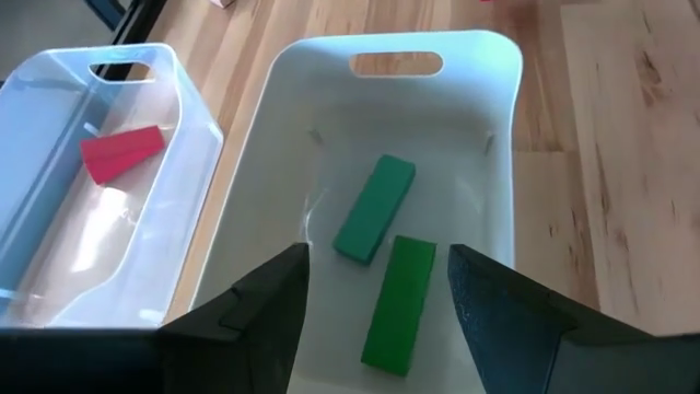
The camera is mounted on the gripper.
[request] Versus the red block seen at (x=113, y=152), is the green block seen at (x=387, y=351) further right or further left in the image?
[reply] right
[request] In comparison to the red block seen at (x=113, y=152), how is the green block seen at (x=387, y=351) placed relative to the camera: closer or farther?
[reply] closer
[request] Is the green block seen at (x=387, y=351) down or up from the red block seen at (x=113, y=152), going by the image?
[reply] down
